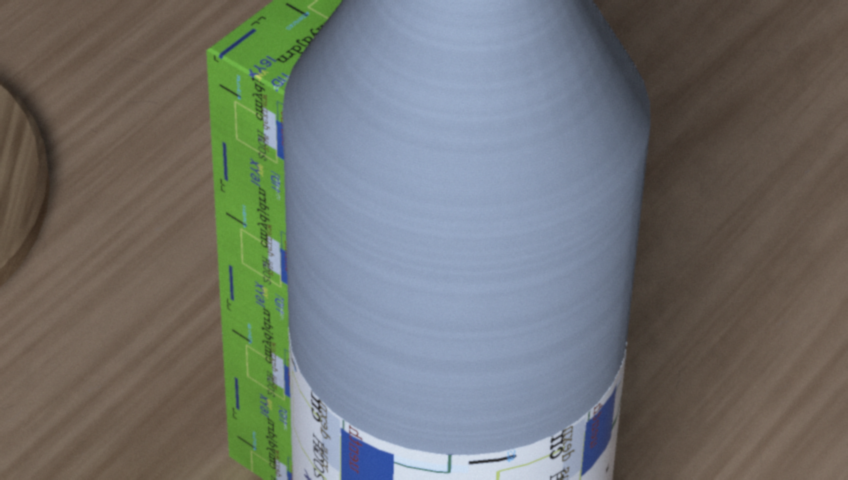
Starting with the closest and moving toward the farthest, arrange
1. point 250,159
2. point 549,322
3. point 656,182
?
point 549,322, point 250,159, point 656,182

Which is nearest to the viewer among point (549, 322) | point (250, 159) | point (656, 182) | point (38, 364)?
point (549, 322)

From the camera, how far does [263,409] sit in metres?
0.817

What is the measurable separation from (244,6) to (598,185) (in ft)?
1.388

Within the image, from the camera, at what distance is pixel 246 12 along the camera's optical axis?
3.291 ft

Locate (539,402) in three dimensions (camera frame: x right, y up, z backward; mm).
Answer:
(28, -40, -644)

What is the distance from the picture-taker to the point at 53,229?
920 millimetres

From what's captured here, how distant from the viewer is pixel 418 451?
65.2cm

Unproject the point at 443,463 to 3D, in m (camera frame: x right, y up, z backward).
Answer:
(0.005, -0.056, -0.654)

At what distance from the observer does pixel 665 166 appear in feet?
3.110

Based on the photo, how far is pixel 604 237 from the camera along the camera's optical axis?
0.617 metres

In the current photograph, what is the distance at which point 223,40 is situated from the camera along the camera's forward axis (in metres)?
0.725

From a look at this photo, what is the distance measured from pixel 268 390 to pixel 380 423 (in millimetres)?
162

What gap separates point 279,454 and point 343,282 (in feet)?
0.699

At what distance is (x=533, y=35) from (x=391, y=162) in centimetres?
4.3

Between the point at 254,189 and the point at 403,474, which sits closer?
the point at 403,474

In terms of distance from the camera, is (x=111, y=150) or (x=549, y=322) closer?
(x=549, y=322)

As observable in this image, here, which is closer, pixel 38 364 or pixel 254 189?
pixel 254 189

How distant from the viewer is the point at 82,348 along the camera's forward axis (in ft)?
2.892

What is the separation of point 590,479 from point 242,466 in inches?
7.53

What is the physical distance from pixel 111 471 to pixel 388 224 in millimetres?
274

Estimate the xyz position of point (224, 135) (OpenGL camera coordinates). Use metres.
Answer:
(-0.056, 0.030, -0.742)

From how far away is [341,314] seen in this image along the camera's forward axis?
2.072 feet
